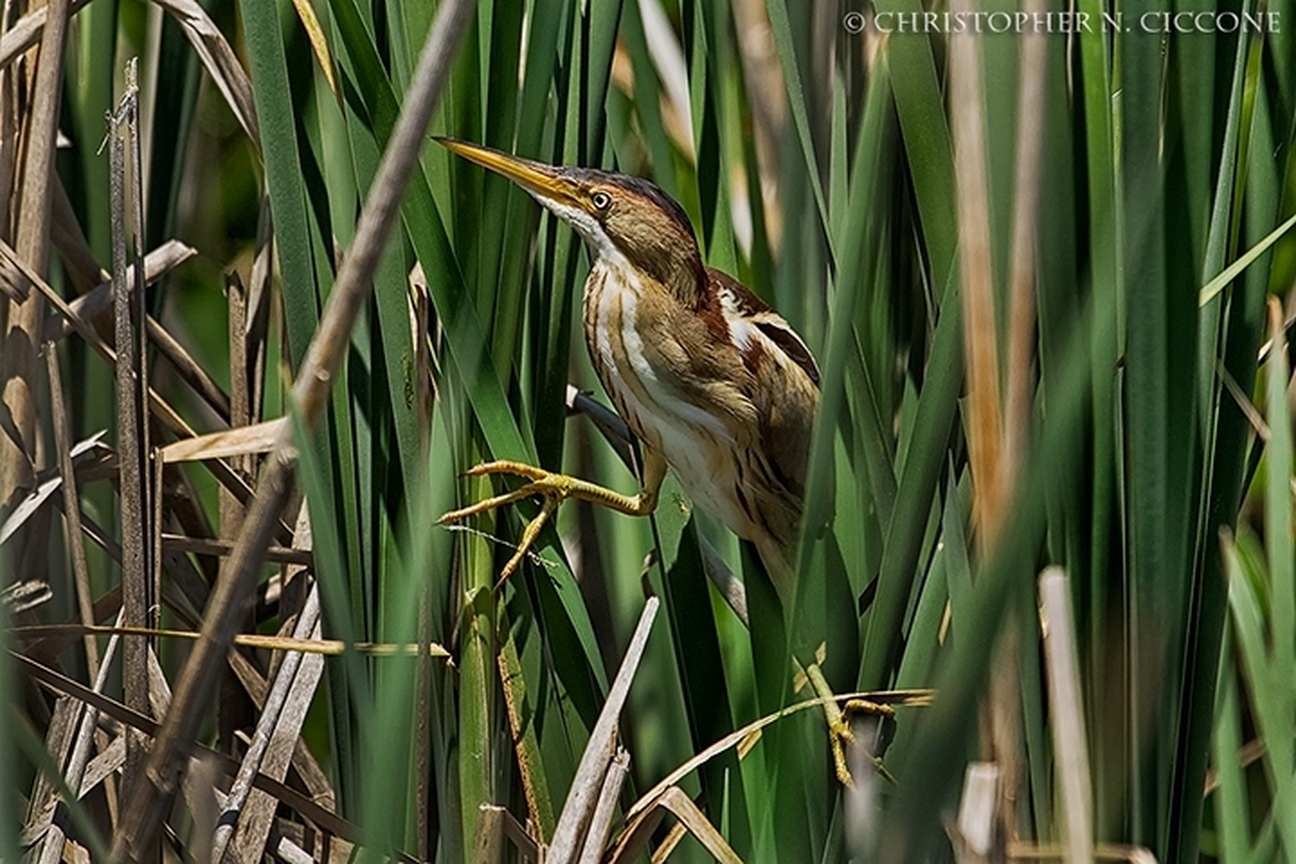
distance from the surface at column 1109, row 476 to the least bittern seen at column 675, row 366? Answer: 19.3 centimeters
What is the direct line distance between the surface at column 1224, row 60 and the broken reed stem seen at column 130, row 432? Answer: 26.3 centimeters
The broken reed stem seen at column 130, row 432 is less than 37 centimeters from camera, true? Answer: no
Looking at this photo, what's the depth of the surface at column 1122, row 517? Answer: 53.0 centimeters
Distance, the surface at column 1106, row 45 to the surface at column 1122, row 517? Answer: 10.2 centimeters
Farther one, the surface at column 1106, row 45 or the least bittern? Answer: the least bittern
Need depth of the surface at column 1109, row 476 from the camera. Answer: 52.4 centimeters
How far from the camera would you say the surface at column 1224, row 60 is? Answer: 52.6 centimeters
